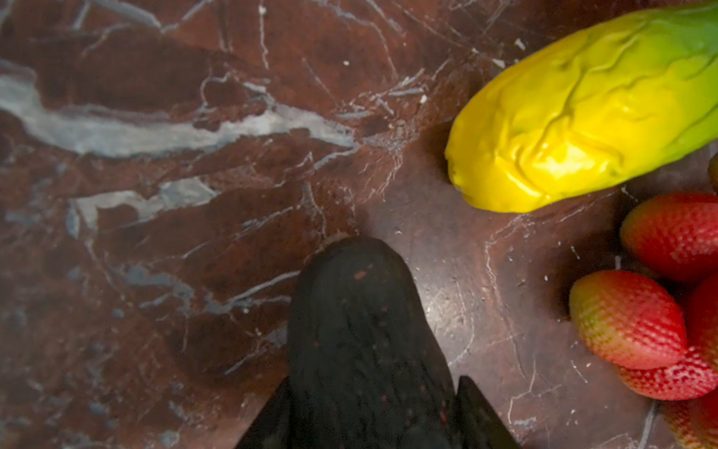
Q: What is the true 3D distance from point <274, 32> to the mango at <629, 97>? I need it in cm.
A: Around 9.8 cm.
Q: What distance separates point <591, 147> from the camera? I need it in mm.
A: Around 79 mm.
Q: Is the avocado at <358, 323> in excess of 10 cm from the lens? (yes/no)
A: No.
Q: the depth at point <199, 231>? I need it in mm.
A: Around 99 mm.
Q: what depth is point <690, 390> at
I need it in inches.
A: Around 4.9 in.
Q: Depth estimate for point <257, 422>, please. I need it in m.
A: Around 0.078 m.
